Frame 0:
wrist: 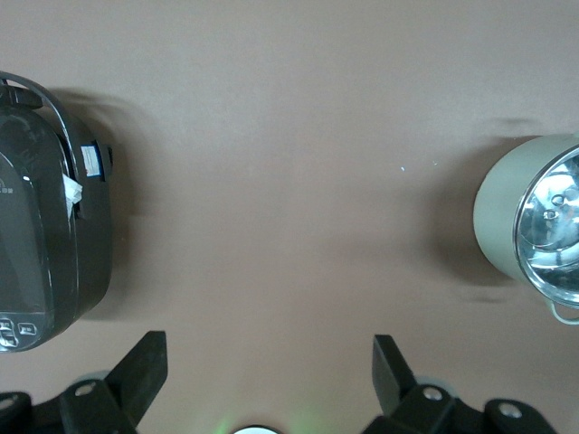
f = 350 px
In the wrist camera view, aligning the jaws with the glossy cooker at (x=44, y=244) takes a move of 30.4 cm left and 0.8 cm up.
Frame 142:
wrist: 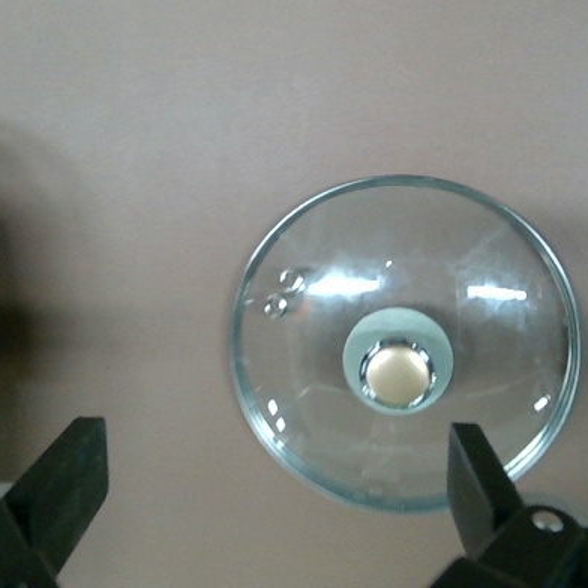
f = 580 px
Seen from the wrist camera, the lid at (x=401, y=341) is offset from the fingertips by 6.2 cm right.
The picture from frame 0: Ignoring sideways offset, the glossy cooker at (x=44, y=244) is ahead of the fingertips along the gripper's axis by 27.7 cm.
